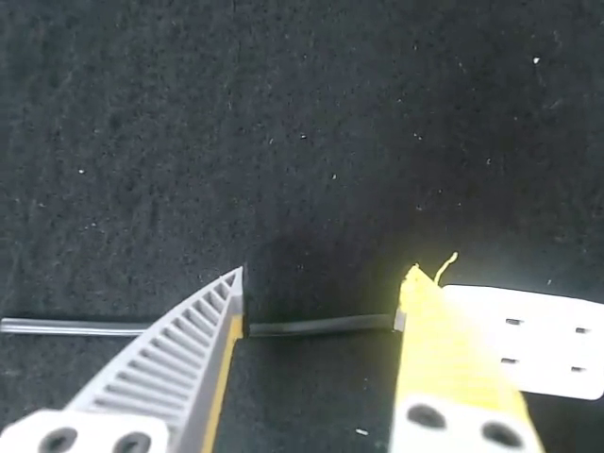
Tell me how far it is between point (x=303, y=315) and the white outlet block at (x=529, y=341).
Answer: approximately 0.071 m
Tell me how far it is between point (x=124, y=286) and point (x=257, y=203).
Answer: approximately 0.052 m
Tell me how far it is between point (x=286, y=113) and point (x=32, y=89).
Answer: approximately 0.085 m
